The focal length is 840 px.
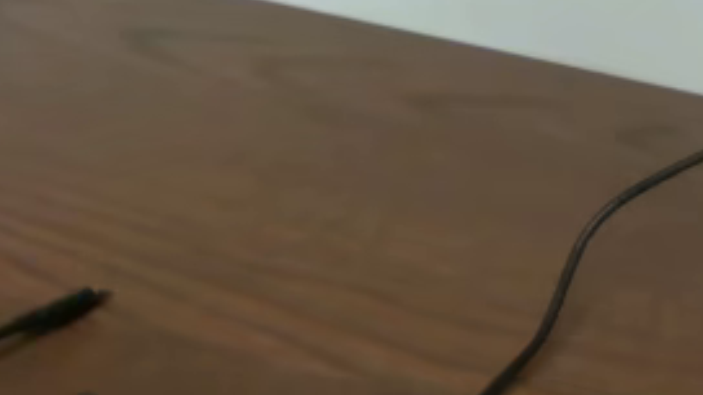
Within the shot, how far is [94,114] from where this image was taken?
1.636 ft

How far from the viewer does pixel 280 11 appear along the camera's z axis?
25.35 inches

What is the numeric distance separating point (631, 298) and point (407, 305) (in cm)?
10.6

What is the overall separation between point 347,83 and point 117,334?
0.251 metres

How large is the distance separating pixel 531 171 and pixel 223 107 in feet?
0.605

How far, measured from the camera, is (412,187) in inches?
17.78

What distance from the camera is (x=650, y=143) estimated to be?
50.8 centimetres

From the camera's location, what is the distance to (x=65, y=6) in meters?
0.625

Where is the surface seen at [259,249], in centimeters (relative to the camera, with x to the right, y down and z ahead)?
(-4.0, 2.3, 40.2)

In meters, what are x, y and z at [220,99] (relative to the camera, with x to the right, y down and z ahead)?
(-0.074, -0.059, 0.522)

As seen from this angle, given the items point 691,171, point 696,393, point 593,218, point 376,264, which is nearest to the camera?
point 696,393

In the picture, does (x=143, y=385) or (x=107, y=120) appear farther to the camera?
(x=107, y=120)

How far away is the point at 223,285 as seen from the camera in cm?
38.0

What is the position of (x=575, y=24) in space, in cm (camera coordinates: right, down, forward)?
(15.9, -12.4, 58.1)

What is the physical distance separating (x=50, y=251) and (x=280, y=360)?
121 mm

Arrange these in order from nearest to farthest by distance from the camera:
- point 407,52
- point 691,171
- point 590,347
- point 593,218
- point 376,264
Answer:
point 590,347
point 376,264
point 593,218
point 691,171
point 407,52

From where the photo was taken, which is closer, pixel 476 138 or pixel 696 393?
pixel 696 393

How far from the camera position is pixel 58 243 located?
401mm

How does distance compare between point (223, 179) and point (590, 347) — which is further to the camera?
point (223, 179)

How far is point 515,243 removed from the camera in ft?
1.351

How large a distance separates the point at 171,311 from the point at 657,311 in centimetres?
21.3

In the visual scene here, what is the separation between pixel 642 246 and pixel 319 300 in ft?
0.548

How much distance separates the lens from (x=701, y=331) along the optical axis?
0.361 meters
